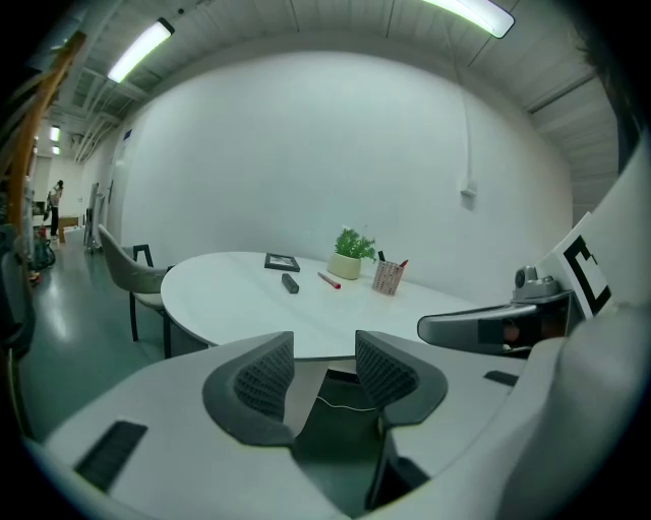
From the viewpoint, the point at (195, 178) is farther than the point at (441, 195) by approximately 12.4 centimeters.
From the viewpoint, the point at (328, 143) is farther than the point at (375, 289) by approximately 19.4 centimeters.
From the viewpoint, the table at pixel (235, 294) is farther than the point at (451, 323) by approximately 17.6 centimeters.
The table at pixel (235, 294) lies at a distance from the point at (441, 195) of about 99.8 centimeters.
The point at (429, 158) lies at roughly 66.3 centimeters from the camera.
